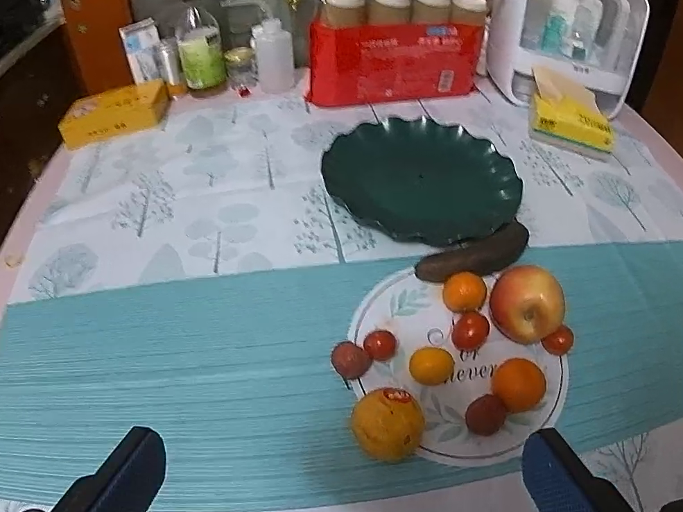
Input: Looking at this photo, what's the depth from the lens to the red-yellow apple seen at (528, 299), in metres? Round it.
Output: approx. 0.37 m
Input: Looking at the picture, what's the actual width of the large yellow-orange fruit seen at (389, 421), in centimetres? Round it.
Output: approx. 6 cm
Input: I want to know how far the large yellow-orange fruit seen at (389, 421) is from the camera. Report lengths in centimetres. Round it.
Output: approx. 31 cm
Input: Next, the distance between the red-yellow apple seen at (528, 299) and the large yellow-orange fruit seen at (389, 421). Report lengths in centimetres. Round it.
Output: approx. 18 cm
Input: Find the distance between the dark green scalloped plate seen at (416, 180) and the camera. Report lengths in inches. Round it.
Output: approx. 21 in
